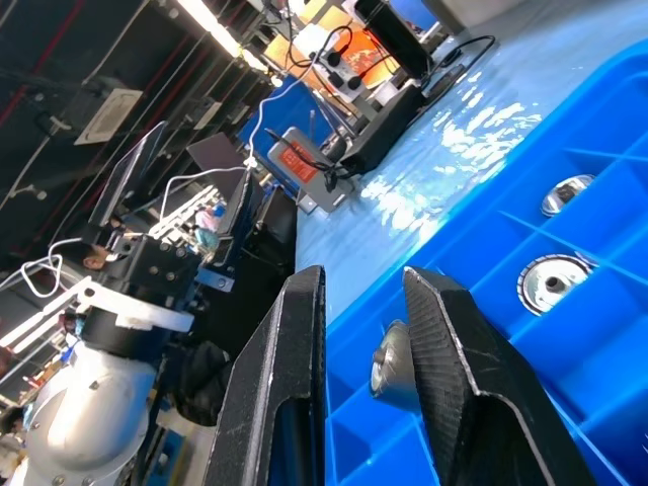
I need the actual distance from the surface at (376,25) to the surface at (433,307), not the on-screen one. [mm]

909 mm.

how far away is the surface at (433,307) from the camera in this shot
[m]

0.078 m.

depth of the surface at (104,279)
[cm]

27.5 cm.

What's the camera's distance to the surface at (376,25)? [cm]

84.4 cm.

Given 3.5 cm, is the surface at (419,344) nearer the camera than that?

Nope.

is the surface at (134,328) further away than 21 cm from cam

Yep.

